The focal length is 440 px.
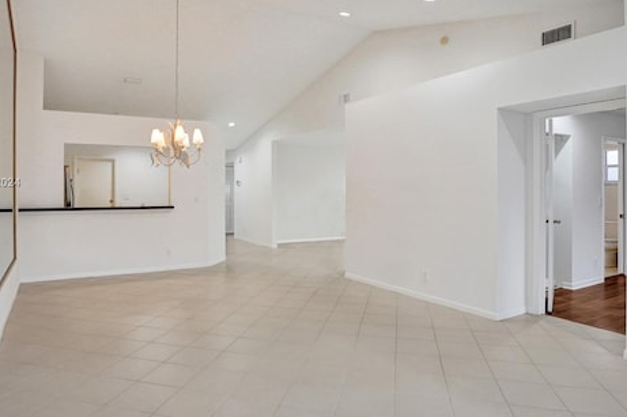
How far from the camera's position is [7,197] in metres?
4.33

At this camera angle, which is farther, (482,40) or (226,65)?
(226,65)

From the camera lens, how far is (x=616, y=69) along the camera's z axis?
360 cm

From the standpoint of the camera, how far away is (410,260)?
18.0ft

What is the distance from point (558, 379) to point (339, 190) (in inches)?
315

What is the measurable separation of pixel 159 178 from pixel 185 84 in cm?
166

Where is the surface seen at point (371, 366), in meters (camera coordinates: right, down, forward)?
(0.42, 1.14, 3.35)

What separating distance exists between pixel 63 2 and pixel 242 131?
212 inches

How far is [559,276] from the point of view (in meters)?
6.14

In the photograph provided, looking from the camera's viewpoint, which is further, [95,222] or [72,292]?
[95,222]

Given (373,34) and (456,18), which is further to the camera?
(373,34)

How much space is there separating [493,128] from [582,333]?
2039 mm

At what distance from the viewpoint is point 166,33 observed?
5.76 meters

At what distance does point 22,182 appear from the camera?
5762 mm

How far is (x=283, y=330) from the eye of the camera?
162 inches

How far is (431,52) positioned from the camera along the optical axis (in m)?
5.59

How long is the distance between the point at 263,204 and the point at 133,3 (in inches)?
217

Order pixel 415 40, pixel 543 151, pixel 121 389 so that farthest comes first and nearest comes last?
1. pixel 415 40
2. pixel 543 151
3. pixel 121 389

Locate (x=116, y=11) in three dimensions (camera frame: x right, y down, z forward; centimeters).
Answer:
(-240, -240, 510)

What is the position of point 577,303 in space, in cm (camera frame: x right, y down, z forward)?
(295, 105, 530)

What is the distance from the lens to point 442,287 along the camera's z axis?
512 cm

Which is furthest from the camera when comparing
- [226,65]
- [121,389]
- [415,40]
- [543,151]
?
[226,65]

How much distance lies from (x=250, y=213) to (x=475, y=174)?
21.6ft
